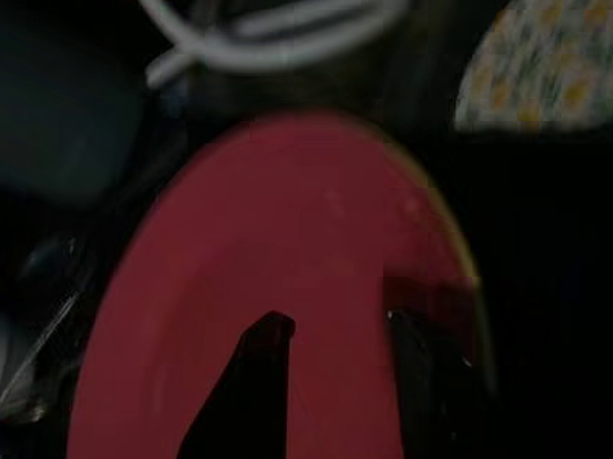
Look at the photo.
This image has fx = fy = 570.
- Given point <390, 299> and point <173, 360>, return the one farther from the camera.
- point <173, 360>
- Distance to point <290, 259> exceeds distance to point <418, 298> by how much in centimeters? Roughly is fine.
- 5 cm
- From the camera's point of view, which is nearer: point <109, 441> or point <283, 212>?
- point <283, 212>
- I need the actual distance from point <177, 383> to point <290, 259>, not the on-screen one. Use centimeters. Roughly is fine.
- 8 cm
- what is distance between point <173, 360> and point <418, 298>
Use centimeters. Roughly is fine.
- 13 cm
